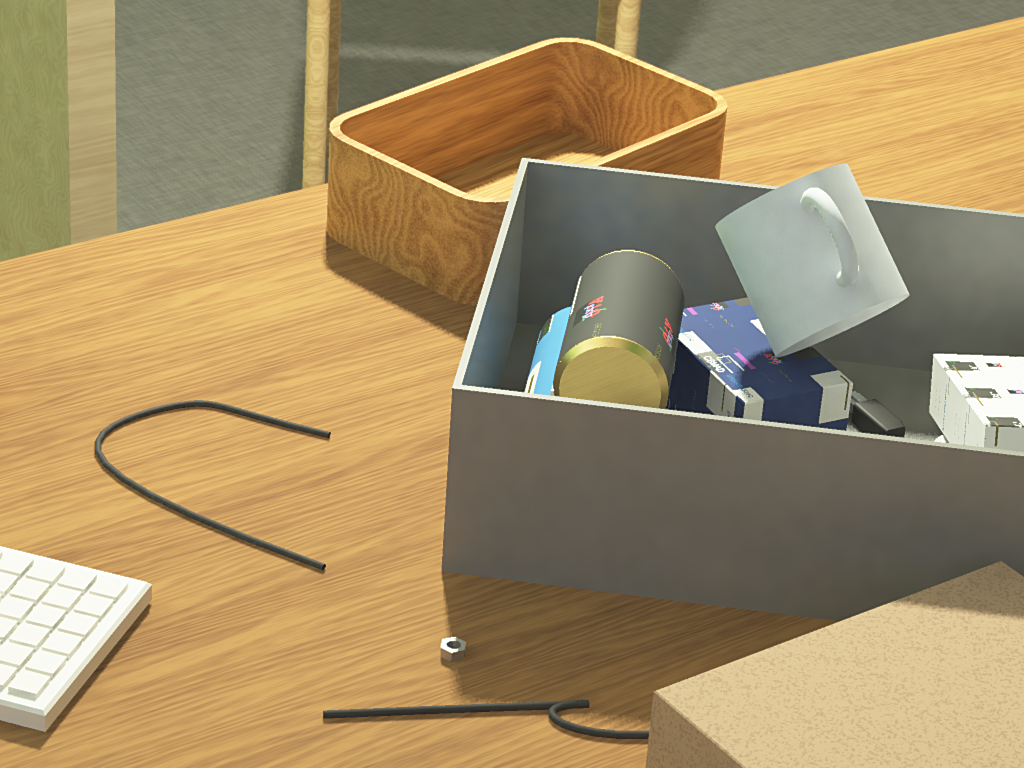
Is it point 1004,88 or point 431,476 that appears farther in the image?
point 1004,88

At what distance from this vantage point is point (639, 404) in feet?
5.220

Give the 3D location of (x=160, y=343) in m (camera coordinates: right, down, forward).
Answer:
(-0.225, -0.026, 1.794)

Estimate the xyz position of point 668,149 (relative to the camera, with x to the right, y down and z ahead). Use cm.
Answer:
(10.8, -16.2, 193.8)

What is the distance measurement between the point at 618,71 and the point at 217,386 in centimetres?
46.0

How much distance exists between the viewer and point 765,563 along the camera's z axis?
1.557 metres

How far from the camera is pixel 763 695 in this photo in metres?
1.405

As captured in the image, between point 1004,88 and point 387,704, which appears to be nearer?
point 387,704

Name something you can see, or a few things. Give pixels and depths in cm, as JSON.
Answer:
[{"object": "bin", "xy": [488, 147], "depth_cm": 205.3}]

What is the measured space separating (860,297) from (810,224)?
0.051m

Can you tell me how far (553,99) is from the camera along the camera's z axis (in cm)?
208.6

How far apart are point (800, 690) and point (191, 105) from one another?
2.782 meters

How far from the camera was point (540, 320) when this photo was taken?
1838 millimetres

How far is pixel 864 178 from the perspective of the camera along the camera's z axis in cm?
207.3

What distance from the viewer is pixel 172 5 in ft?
14.390

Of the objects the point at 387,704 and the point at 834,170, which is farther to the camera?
the point at 834,170

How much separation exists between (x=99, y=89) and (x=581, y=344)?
1336 mm

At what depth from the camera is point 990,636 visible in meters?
1.463
